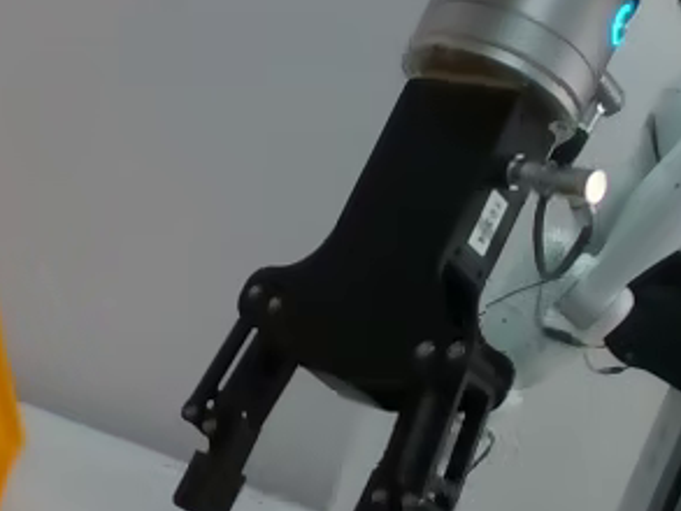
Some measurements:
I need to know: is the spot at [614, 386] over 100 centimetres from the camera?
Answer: yes
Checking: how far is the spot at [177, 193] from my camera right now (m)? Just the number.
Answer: 0.799
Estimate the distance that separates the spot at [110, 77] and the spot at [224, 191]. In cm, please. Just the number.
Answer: 9.0
